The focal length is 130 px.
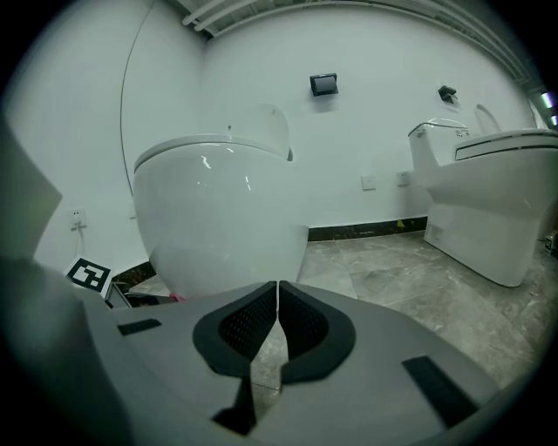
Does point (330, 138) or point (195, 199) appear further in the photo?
point (330, 138)

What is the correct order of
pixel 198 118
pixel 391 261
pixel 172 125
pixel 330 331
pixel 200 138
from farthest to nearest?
pixel 198 118 → pixel 172 125 → pixel 391 261 → pixel 200 138 → pixel 330 331

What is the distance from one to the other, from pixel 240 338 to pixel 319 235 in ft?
2.759

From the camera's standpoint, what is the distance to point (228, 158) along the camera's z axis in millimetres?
178

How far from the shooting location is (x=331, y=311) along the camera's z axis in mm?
61

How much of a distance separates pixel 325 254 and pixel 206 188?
0.640 m

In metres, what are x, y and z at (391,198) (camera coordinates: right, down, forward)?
(0.714, -0.148, 0.682)

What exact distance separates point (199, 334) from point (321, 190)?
2.816ft

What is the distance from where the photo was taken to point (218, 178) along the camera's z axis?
0.572 ft

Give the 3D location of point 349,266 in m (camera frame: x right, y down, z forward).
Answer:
(0.297, 0.191, 0.508)

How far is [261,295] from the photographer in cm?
8.4

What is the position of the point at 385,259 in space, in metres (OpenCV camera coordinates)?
(0.473, 0.168, 0.481)

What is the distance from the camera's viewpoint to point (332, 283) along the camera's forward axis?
42.4 cm

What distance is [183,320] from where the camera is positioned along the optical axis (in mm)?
47

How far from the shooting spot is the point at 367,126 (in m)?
0.639

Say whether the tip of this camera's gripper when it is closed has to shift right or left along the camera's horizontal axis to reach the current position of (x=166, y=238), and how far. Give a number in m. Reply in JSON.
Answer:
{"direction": "left", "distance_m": 0.149}

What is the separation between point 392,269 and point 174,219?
0.659m

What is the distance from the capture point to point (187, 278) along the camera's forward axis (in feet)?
0.558

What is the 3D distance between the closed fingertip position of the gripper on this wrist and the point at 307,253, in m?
0.644

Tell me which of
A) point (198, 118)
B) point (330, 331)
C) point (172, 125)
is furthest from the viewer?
point (198, 118)

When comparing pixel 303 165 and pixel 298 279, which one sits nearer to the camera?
pixel 298 279

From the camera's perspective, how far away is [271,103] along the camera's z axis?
0.769 meters

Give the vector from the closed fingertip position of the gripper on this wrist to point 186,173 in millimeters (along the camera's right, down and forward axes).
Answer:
(-121, -119, 47)

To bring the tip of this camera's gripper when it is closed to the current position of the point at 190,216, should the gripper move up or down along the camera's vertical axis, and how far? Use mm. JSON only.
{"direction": "up", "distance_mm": 60}

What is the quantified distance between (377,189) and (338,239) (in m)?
0.404

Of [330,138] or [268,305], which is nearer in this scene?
[268,305]

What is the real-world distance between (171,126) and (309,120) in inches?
40.70
